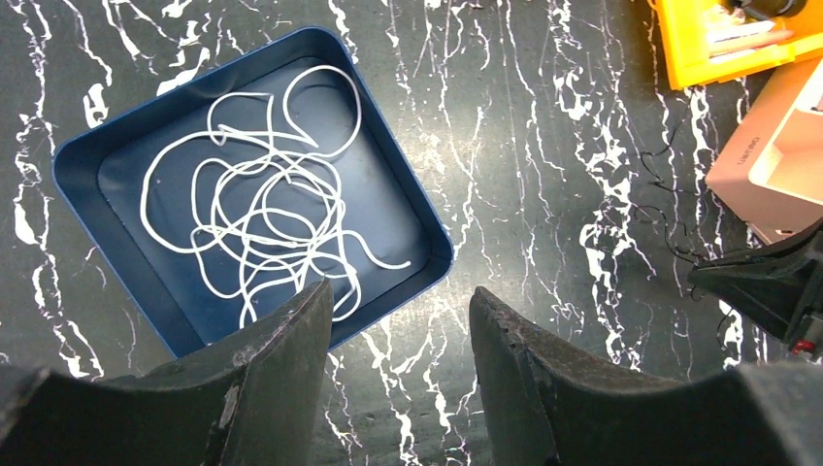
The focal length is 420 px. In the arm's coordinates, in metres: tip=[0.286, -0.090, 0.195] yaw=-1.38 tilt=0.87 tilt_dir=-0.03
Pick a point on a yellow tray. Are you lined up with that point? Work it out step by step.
Yellow tray: pixel (690, 67)
Going straight down, the gripper lands at: (342, 251)
Offset right in the picture ≈ 0.282 m
Offset up in the picture ≈ 0.151 m
Picture right, in the arm's axes = (cos(yaw), sin(yaw)) = (cos(-1.38), sin(-1.38)) = (0.190, -0.982)
Picture up, in the arm's axes = (-sin(yaw), cos(yaw)) = (0.982, 0.190)
Move = offset right × picture right + offset up × picture up = 0.282 × (0.190, -0.982) + 0.151 × (0.982, 0.190) = (0.202, -0.248) m
Target = tip + move = (0.286, -0.090) + (0.202, -0.248) = (0.488, -0.338) m
Length of the move = √(0.202² + (-0.248)²) = 0.320 m
Lined up (within 0.02 m)? 0.320 ≥ 0.02, so no
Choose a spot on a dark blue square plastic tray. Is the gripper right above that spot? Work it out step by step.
Dark blue square plastic tray: pixel (104, 159)
Going straight down, the gripper lands at: (342, 251)
Offset right in the picture ≈ -0.161 m
Offset up in the picture ≈ 0.064 m
Picture right, in the arm's axes = (cos(yaw), sin(yaw)) = (cos(-1.38), sin(-1.38)) = (0.190, -0.982)
Picture up, in the arm's axes = (-sin(yaw), cos(yaw)) = (0.982, 0.190)
Move = offset right × picture right + offset up × picture up = -0.161 × (0.190, -0.982) + 0.064 × (0.982, 0.190) = (0.032, 0.170) m
Target = tip + move = (0.286, -0.090) + (0.032, 0.170) = (0.318, 0.080) m
Length of the move = √(0.032² + 0.170²) = 0.173 m
Lined up (within 0.02 m)? 0.173 ≥ 0.02, so no
